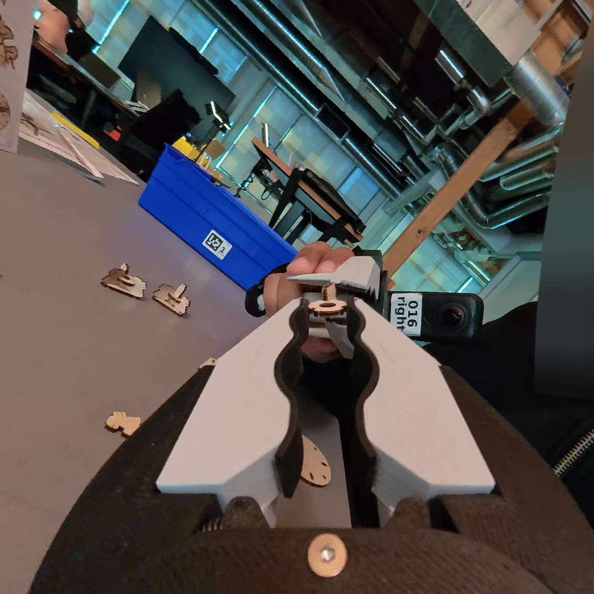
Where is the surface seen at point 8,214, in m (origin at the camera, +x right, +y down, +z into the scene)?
(-0.211, -0.058, 0.279)

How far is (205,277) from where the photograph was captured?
48.3 centimetres

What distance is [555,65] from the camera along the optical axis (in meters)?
2.645

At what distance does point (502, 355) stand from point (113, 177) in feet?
2.092

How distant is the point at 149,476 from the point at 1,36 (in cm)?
45.1

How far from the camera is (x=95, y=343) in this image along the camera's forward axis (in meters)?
0.214

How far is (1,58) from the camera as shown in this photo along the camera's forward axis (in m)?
0.358

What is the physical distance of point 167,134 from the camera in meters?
2.460

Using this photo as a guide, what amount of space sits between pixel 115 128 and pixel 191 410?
3.582m

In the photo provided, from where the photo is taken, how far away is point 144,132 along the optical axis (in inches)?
91.73

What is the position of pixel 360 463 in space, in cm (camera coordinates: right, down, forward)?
(6.4, 16.7, 30.5)

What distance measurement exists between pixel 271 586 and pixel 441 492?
0.034m

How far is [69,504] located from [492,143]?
11.484ft

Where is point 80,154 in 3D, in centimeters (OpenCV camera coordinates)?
(-30.8, -20.0, 54.5)

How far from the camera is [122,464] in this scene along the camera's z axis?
0.068 m

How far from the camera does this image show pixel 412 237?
2.965 m

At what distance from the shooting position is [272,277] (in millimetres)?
277
